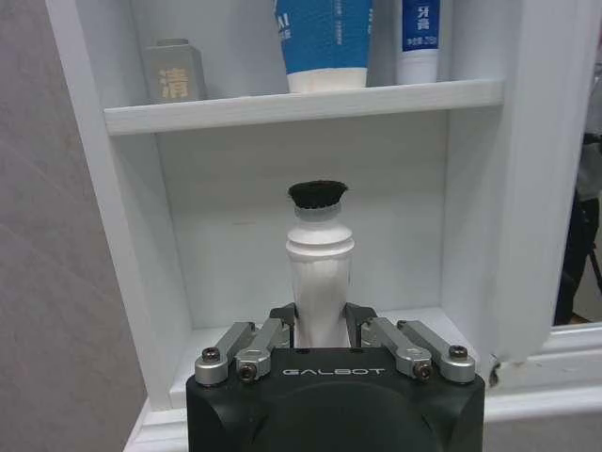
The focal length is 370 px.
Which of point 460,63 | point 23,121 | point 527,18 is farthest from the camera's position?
point 23,121

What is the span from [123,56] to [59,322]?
288mm

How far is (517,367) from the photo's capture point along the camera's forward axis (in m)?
0.291

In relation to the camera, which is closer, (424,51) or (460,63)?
(424,51)

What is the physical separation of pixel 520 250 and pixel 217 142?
0.260 meters

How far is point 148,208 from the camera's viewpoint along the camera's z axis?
29.7cm

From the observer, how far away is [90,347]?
40.3cm

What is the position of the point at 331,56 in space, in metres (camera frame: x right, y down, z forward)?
(0.019, -0.117, 0.248)

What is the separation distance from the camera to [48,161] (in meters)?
0.340

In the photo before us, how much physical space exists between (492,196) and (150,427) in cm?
32.4

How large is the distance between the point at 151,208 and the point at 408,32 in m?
0.244

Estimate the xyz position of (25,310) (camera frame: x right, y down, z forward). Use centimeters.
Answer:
(-29.2, 8.4, 38.6)

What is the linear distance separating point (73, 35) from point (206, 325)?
0.914ft

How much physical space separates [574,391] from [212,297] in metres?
0.334

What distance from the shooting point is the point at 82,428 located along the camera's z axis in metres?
0.438

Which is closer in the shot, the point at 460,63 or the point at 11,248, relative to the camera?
the point at 460,63

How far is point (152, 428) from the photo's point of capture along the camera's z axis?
0.988 feet

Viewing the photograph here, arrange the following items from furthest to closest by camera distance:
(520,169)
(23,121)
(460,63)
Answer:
(23,121) → (460,63) → (520,169)

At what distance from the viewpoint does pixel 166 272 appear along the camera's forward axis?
32.4 centimetres

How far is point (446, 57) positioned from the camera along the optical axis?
1.034 feet

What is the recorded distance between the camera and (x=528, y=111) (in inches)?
9.15

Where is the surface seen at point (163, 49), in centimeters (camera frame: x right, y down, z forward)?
(-9.7, -12.6, 25.7)

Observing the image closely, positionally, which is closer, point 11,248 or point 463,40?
point 463,40
